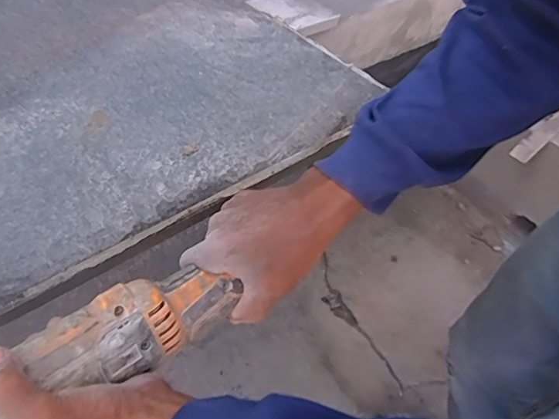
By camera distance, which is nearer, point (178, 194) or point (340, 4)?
point (178, 194)

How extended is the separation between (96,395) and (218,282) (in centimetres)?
12.4

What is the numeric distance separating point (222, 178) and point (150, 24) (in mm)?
305

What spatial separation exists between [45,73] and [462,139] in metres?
0.440

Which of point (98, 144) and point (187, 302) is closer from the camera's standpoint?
point (187, 302)

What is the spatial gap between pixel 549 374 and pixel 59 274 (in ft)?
1.897

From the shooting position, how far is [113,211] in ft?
1.271

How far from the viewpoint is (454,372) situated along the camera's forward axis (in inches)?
29.28

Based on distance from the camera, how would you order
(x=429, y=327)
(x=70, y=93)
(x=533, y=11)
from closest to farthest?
(x=533, y=11), (x=70, y=93), (x=429, y=327)

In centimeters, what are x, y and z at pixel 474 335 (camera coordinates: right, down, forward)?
(23.6, 15.2, 67.8)

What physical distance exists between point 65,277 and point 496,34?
0.365 m

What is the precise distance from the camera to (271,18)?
64.1 cm

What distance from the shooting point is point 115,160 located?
1.395ft

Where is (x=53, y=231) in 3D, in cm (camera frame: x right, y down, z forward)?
(-19.3, 1.9, 36.3)

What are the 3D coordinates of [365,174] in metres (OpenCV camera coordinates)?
(0.059, -0.028, 0.353)

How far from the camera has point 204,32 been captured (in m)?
0.589

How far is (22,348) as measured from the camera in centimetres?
29.6

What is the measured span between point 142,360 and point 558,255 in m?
0.447

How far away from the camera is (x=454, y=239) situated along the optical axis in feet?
4.859

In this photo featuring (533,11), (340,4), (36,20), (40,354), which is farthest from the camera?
(340,4)

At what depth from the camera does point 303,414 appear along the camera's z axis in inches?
11.29

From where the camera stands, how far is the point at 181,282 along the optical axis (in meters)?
0.359

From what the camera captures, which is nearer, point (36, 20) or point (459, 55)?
point (459, 55)
